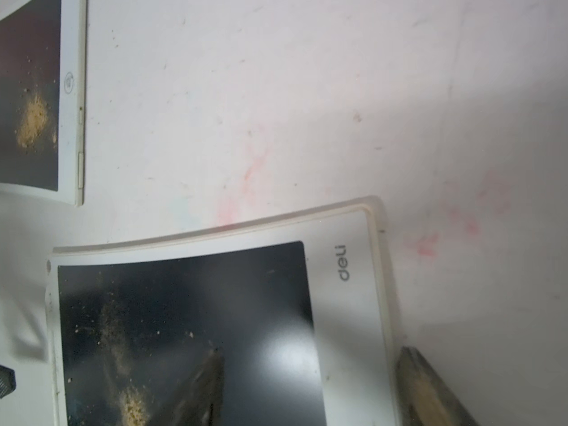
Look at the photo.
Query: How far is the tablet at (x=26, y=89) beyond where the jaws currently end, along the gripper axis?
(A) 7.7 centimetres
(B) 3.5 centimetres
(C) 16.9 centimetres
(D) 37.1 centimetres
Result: (C)
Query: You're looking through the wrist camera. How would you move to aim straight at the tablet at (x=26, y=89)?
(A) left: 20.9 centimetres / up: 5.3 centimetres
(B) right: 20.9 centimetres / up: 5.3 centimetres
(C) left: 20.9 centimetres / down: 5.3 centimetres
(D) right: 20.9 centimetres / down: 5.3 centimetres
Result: (A)
